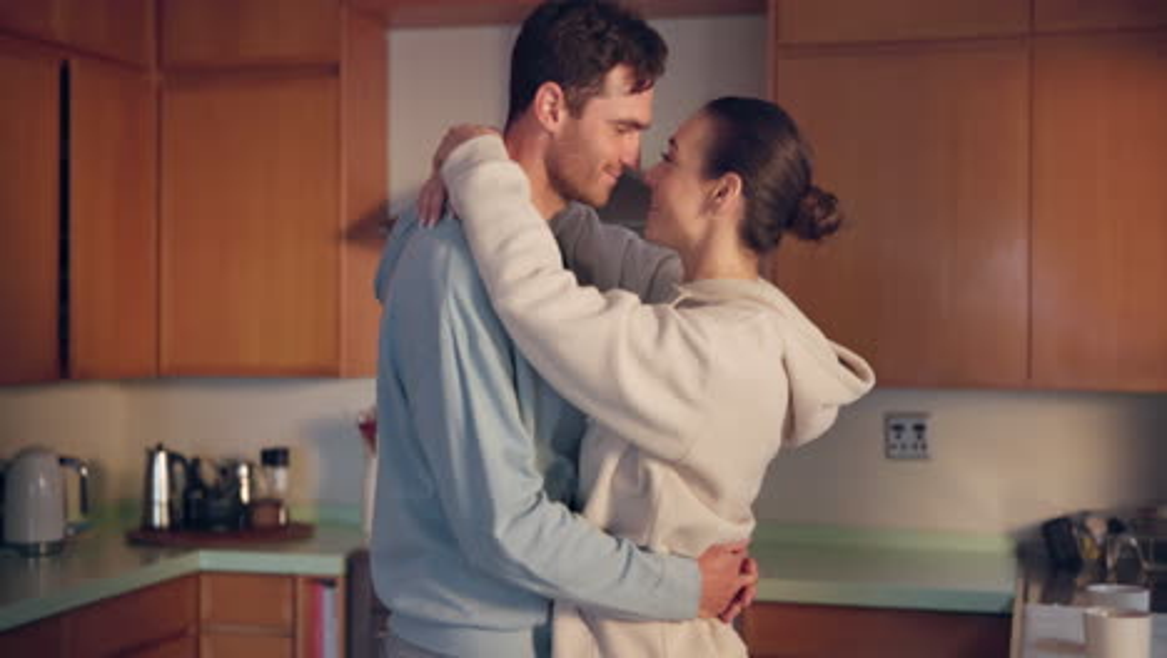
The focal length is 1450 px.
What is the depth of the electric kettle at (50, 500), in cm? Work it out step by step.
Endpoints: (43, 447), (43, 554)
Real size ≈ 27.0 cm
Size in the image = 554 − 447 = 107 px
Distance = focal length × real size ÷ size in the image = 1450 × 27.0 ÷ 107 = 365.9 cm
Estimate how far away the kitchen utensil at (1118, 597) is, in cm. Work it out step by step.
Endpoints: (1084, 594), (1151, 599)
Real size ≈ 10.5 cm
Size in the image = √((1151 − 1084)² + (599 − 594)²) = 67 px
Distance = focal length × real size ÷ size in the image = 1450 × 10.5 ÷ 67 = 227.2 cm
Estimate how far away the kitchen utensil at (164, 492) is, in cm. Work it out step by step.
Endpoints: (161, 443), (154, 530)
Real size ≈ 24.8 cm
Size in the image = √((161 − 154)² + (530 − 443)²) = 87 px
Distance = focal length × real size ÷ size in the image = 1450 × 24.8 ÷ 87 = 413.3 cm
